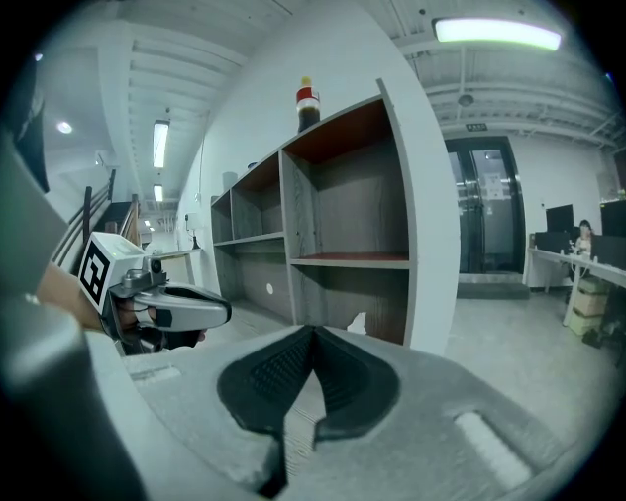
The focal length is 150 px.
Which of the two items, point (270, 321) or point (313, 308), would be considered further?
point (270, 321)

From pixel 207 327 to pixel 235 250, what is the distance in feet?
2.527

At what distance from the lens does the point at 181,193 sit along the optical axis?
2367 millimetres

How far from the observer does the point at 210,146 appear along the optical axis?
3.720ft

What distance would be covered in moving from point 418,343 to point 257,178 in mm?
684

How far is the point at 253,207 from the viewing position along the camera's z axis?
0.589 m

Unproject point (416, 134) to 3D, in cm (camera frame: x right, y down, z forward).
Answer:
(22.8, -26.0, 24.0)

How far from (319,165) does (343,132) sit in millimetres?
147

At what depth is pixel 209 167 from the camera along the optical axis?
1.138m

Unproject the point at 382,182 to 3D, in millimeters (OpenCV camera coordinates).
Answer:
(160, -156, 306)

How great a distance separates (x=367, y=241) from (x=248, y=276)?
661 millimetres

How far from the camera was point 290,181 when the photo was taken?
0.344 metres

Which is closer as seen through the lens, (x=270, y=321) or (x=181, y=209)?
(x=270, y=321)

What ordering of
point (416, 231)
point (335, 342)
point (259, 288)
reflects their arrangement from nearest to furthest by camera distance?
1. point (335, 342)
2. point (416, 231)
3. point (259, 288)

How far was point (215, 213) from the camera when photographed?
2.392ft

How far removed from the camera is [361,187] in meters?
0.342

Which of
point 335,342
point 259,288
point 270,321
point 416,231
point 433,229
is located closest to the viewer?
point 335,342

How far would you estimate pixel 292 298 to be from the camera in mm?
353

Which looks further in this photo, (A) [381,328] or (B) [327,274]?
(B) [327,274]

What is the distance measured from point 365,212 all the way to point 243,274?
2.407ft

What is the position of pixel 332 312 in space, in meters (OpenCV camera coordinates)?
(0.060, 0.193, 0.441)

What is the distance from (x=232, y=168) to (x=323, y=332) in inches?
40.21

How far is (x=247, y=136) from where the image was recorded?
0.660 metres
